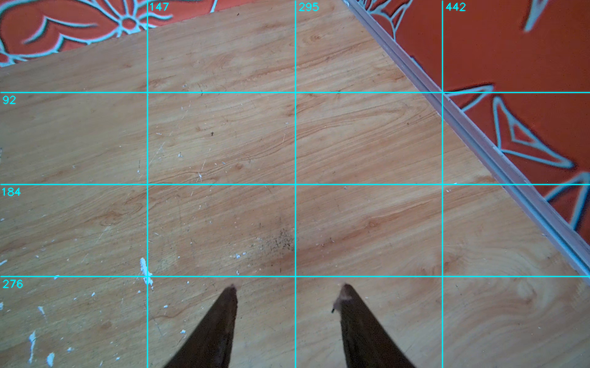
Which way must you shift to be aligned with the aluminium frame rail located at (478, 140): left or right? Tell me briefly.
Right!

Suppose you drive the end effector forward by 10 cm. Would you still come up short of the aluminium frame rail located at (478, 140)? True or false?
True.

